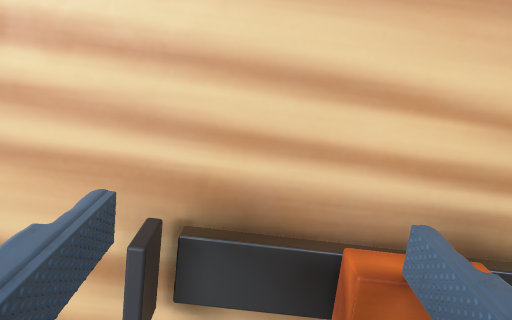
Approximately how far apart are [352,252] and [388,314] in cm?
3.6

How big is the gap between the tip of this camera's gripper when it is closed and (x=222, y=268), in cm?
8.3

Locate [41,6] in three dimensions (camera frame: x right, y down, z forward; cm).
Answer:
(-12.5, -8.9, 27.2)

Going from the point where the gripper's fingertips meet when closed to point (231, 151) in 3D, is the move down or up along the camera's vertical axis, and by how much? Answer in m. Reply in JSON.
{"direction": "up", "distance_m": 0.038}

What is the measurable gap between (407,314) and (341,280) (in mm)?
38

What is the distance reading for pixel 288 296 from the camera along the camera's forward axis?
11.13 inches

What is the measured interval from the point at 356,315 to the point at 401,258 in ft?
0.139

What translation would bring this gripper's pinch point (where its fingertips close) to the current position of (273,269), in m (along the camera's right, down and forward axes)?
(0.008, 0.033, 0.073)

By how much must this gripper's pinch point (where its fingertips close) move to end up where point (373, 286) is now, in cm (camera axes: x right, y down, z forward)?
(5.1, 2.6, 0.9)

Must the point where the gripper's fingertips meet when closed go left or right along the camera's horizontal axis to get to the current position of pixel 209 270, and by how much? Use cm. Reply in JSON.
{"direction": "left", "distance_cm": 3.0}

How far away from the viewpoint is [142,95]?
0.929ft

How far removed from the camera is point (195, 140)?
289 mm

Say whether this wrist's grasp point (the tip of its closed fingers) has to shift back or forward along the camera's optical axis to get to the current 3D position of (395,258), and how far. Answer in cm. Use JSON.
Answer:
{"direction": "forward", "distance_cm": 3.4}

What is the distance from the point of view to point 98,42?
0.907ft

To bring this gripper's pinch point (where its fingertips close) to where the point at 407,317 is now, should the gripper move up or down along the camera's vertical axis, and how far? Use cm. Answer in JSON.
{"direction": "down", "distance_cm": 4.1}

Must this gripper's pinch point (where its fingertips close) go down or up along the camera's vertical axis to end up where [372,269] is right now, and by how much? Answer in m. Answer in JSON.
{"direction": "down", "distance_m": 0.020}

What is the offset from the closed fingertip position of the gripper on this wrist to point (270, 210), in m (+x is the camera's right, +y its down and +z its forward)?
(0.007, 0.000, 0.093)

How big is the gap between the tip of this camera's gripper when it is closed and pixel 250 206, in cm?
9.3

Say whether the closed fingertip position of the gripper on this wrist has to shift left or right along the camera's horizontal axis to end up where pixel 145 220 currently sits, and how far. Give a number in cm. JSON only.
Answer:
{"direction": "left", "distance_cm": 6.7}

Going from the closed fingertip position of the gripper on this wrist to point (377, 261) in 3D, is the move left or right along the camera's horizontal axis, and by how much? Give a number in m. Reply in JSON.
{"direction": "right", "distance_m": 0.058}
